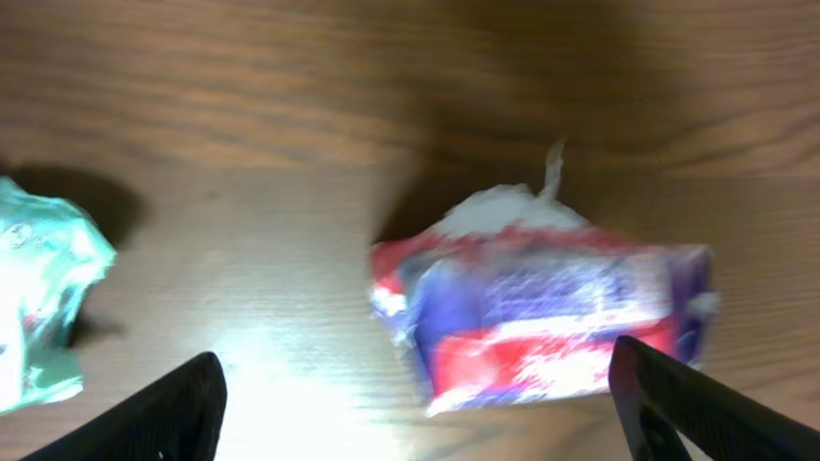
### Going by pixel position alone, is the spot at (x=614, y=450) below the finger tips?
yes

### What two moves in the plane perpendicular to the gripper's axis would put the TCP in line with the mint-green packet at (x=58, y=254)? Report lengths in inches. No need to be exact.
left: 7 in / down: 1 in

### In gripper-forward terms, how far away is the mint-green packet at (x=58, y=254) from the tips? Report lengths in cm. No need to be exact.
11 cm

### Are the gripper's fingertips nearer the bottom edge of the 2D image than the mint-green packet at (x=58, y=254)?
yes

